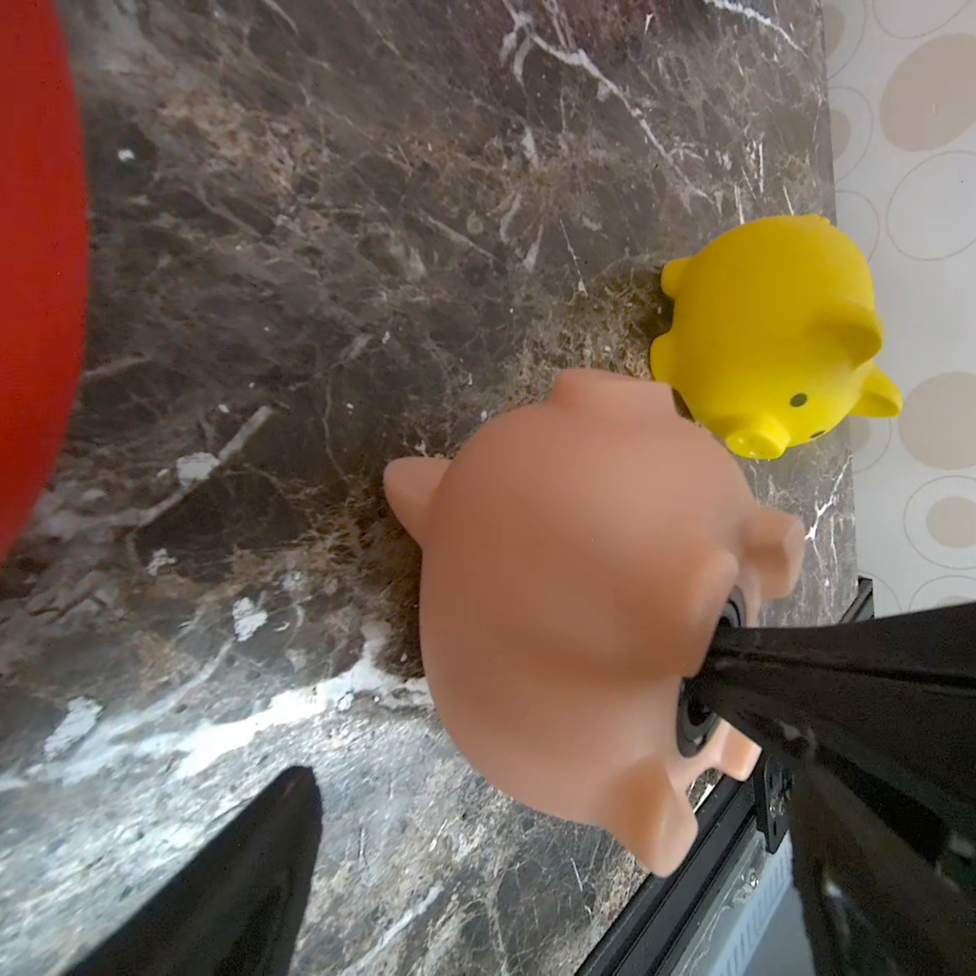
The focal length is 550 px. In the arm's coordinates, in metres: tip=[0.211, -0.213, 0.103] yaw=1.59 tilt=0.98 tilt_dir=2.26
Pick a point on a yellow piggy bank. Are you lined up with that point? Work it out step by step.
Yellow piggy bank: at (769, 347)
Spot straight below the gripper: (302, 693)
Gap right in the image ≈ 0.181 m
Gap up in the image ≈ 0.123 m
Image right, in the arm's axes = (cos(yaw), sin(yaw)) = (cos(1.59), sin(1.59)) = (-0.019, 1.000)
Image up, in the arm's axes = (-sin(yaw), cos(yaw)) = (-1.000, -0.019)
Move = gap right * image right + gap up * image up = 0.181 * (-0.019, 1.000) + 0.123 * (-1.000, -0.019) = (-0.126, 0.179) m
New position = tip + move = (0.211, -0.213) + (-0.126, 0.179) = (0.085, -0.034) m
Distance to move = sqrt((-0.126)^2 + 0.179^2) = 0.219 m
Lined up (within 0.02 m)? 0.219 >= 0.02, so no
